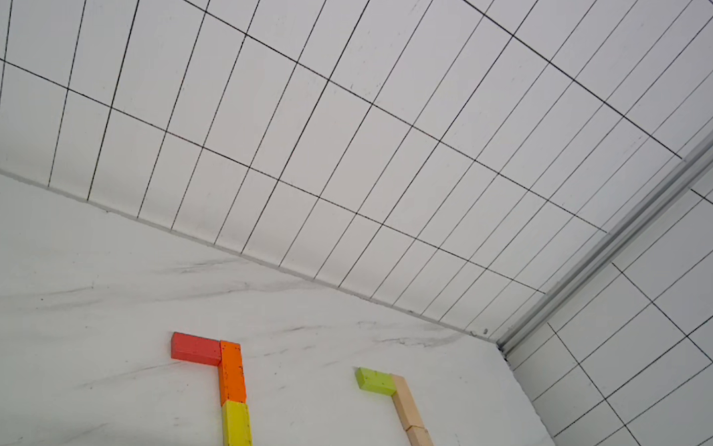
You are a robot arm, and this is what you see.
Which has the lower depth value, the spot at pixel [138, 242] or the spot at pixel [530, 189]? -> spot at pixel [138, 242]
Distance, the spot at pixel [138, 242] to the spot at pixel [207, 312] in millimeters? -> 145
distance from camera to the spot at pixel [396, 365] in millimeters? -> 764
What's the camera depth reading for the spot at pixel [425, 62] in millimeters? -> 699
